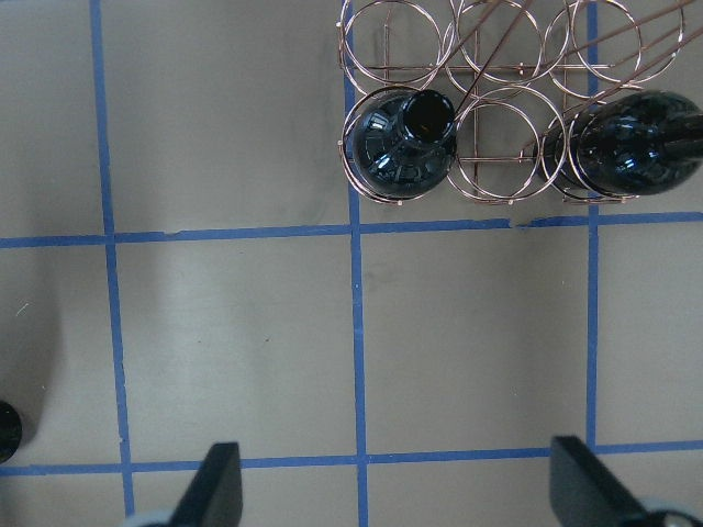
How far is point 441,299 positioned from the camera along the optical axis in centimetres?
51.2

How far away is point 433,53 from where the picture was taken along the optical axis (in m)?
0.49

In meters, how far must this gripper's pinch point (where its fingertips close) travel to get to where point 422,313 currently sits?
0.36

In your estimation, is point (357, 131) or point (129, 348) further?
point (129, 348)

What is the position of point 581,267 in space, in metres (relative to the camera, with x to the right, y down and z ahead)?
(0.224, 0.007, 0.509)

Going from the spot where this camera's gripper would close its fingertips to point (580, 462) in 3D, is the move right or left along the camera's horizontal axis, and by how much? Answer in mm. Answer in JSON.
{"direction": "right", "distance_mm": 45}

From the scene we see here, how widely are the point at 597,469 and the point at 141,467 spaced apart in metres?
0.52

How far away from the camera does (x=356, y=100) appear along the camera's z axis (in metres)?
0.49

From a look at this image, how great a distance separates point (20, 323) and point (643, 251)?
0.63m

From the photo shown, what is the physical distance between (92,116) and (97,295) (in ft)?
0.58

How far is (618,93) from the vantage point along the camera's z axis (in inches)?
19.45

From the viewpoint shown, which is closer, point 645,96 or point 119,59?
point 645,96

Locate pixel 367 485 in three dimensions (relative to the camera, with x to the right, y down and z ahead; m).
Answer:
(0.010, 0.236, 0.530)

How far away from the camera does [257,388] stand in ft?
1.70

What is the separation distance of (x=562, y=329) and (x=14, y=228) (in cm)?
55.9

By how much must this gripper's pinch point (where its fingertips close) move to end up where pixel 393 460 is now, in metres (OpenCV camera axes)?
(0.026, 0.149, 0.368)

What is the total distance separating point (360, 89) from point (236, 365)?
0.29 m

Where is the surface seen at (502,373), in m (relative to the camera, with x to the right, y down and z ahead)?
(0.148, 0.116, 0.519)

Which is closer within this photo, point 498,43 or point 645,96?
point 645,96

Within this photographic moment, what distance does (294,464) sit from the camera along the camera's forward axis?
527mm

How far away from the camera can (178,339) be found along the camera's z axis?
1.687 ft

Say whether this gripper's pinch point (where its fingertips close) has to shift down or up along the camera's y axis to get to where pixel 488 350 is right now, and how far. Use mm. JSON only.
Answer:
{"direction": "down", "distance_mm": 32}

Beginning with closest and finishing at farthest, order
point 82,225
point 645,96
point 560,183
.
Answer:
point 645,96, point 560,183, point 82,225

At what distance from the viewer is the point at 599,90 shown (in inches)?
19.46

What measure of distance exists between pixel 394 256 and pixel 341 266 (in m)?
0.06

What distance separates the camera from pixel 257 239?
19.89 inches

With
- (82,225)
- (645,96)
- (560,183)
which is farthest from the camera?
(82,225)
